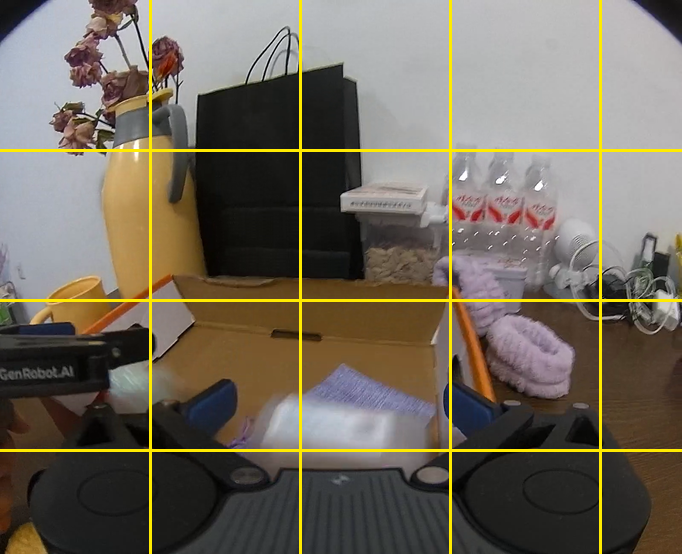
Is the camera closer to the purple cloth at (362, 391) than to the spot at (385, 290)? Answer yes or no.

yes

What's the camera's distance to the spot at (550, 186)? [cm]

39.4

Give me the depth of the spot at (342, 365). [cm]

29.2

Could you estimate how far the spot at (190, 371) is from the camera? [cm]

29.7

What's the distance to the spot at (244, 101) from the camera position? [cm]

38.4

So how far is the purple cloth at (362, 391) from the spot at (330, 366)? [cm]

5.7

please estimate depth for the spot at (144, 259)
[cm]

34.6

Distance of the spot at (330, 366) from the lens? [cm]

30.7

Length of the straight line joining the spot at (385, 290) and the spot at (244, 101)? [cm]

35.4

